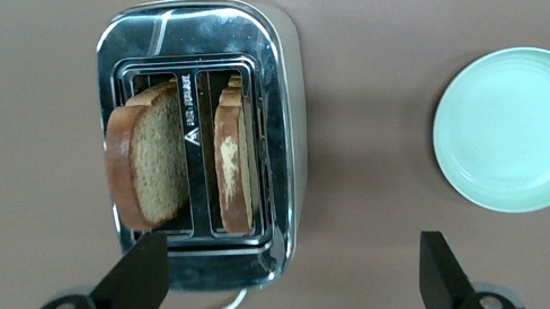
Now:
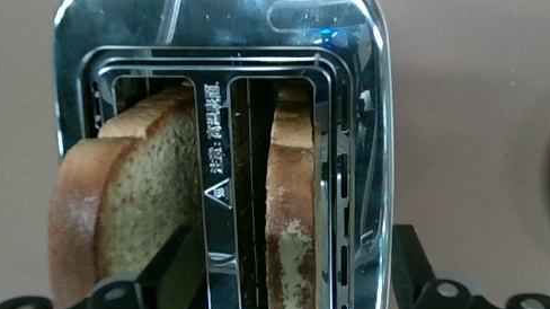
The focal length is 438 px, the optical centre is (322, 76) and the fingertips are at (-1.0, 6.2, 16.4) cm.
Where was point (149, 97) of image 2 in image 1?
[150, 87]
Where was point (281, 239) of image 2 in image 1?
[221, 147]
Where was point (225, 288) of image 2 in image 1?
[199, 193]
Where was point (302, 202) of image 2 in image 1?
[232, 128]
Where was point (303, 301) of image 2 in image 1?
[235, 177]
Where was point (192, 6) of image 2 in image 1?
[173, 34]
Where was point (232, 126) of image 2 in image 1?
[199, 99]
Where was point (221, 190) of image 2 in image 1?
[194, 134]
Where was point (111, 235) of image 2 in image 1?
[136, 153]
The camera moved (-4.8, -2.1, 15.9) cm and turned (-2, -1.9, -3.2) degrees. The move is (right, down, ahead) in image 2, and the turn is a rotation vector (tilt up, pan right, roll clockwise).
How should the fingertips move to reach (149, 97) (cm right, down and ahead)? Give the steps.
In image 1: (150, 87)
Lens distortion: small
With the camera's turn undone = (150, 87) rotated by (2, 1.9, 3.2) degrees = (167, 63)
Parallax in y = 63 - 97 = -34 px
Pixels from centre = 63 - 76 = -13 px
Depth = (focal length × move down - pixels from centre × move ahead) / parallax = (438 × (-2.1) - (-13) × 15.9) / (-34) = (-919.8 - (-206.7)) / (-34) = -713.1 / (-34) = 21.0 cm
Right of the camera = (x - centre x) × depth / focal length = (149 - 322) × 21.0 / 438 = -8.3 cm
Down from the camera = (y - centre y) × depth / focal length = (97 - 76) × 21.0 / 438 = 1.0 cm
From the fingertips = (right, down, depth) - fingertips = (-8.3, 1.0, 21.0) - (-1.0, 6.2, 16.4) = (-7.3, -5.2, 4.6) cm
Between the fingers? no
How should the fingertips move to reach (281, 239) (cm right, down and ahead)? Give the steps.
In image 1: (221, 147)
Lens distortion: small
With the camera's turn undone = (221, 147) rotated by (2, 1.9, 3.2) degrees = (233, 126)
Parallax in y = 126 - 239 = -113 px
Pixels from centre = 126 - 76 = 50 px
Depth = (focal length × move down - pixels from centre × move ahead) / parallax = (438 × (-2.1) - 50 × 15.9) / (-113) = (-919.8 - 795) / (-113) = -1714.8 / (-113) = 15.2 cm
Right of the camera = (x - centre x) × depth / focal length = (281 - 322) × 15.2 / 438 = -1.4 cm
Down from the camera = (y - centre y) × depth / focal length = (239 - 76) × 15.2 / 438 = 5.7 cm
From the fingertips = (right, down, depth) - fingertips = (-1.4, 5.7, 15.2) - (-1.0, 6.2, 16.4) = (-0.4, -0.5, -1.2) cm
Between the fingers? yes
